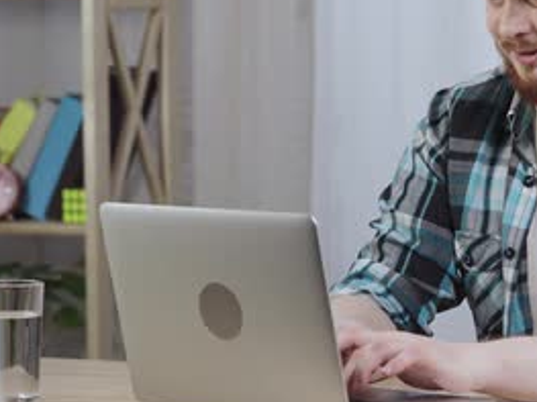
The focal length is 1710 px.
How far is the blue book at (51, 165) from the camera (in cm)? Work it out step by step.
Opposite edges: (78, 95), (28, 217)
True size ≈ 26.7 cm
Apparent size = √((78 − 28)² + (217 − 95)²) = 132 px
Depth = focal length × true size / apparent size = 1710 × 26.7 / 132 = 345.9 cm
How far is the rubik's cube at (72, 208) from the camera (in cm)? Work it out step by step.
Opposite edges: (74, 188), (74, 224)
True size ≈ 7.4 cm
Apparent size = 224 − 188 = 36 px
Depth = focal length × true size / apparent size = 1710 × 7.4 / 36 = 351.5 cm
